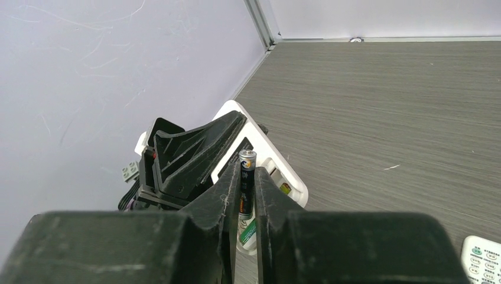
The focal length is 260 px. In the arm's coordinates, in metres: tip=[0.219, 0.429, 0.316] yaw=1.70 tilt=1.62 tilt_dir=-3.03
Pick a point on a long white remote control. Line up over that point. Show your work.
Long white remote control: at (481, 254)
Going straight down, the gripper lands at: (246, 171)
Offset right in the picture: about 0.169 m
Offset up in the picture: about 0.017 m (measured in the arm's xy plane; from this camera angle, the point appears below the landing spot)
Picture right, in the arm's axes = (cos(yaw), sin(yaw)) = (cos(1.70), sin(1.70)) = (-0.129, 0.992)
Picture up, in the arm's axes = (-sin(yaw), cos(yaw)) = (-0.992, -0.129)
Move = offset right * picture right + offset up * picture up = 0.169 * (-0.129, 0.992) + 0.017 * (-0.992, -0.129) = (-0.039, 0.165) m
Target = tip + move = (0.219, 0.429) + (-0.039, 0.165) = (0.180, 0.594) m
Distance to move = sqrt((-0.039)^2 + 0.165^2) = 0.170 m
Already lined up (within 0.02 m)? 0.170 >= 0.02, so no
